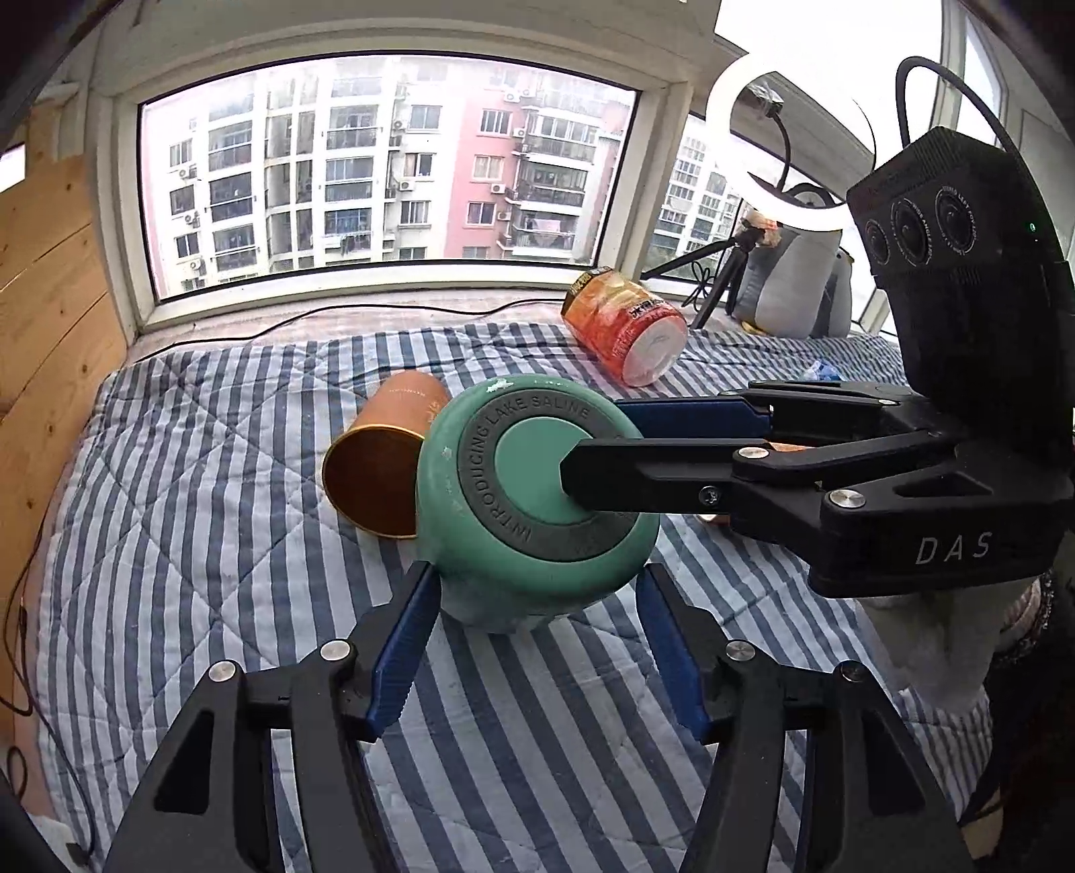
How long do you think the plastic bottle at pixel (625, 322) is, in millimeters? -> around 120 millimeters
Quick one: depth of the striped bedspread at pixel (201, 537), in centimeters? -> 18.3 centimeters, roughly.
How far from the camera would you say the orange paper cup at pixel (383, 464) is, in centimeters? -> 21.8 centimeters or so.
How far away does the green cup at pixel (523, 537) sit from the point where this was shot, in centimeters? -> 10.1 centimeters.
